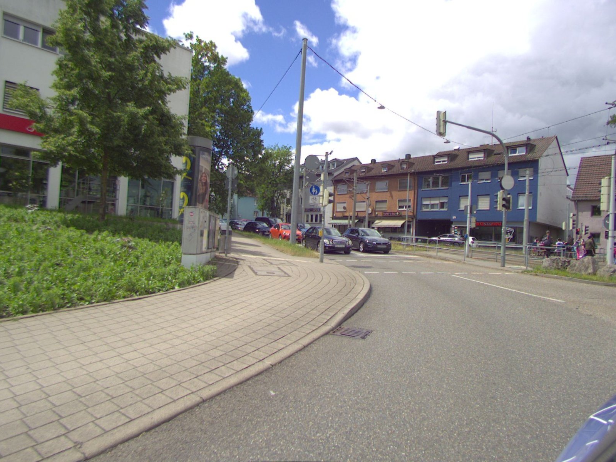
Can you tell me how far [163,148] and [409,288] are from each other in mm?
9840

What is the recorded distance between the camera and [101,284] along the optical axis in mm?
6272

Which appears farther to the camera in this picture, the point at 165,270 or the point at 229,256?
the point at 229,256

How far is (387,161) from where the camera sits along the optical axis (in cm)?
5663

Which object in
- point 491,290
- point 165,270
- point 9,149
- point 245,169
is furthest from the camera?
point 245,169

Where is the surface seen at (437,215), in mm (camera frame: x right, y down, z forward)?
(16811, -1880, 50149)

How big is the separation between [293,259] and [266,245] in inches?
220

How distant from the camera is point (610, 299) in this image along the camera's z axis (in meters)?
8.82

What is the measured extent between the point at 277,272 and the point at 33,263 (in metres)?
5.33

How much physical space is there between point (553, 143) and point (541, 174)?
5816 mm

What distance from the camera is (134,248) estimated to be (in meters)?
9.65

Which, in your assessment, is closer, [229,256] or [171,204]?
[229,256]

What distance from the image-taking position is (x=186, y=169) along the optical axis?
61.8 feet

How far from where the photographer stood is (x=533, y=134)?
47835mm

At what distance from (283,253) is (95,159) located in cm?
912

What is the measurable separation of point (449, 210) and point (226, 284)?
4571 centimetres

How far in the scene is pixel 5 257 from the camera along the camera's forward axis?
23.0ft

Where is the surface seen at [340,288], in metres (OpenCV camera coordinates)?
(0.71, 1.20, 8.38)

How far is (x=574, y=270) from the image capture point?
1313 cm

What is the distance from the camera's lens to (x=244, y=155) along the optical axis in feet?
131

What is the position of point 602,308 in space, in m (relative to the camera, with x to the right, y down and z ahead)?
(5.83, 1.48, 7.79)

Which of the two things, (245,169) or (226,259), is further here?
(245,169)

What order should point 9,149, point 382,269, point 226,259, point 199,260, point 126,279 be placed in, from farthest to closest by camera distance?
point 9,149
point 382,269
point 226,259
point 199,260
point 126,279
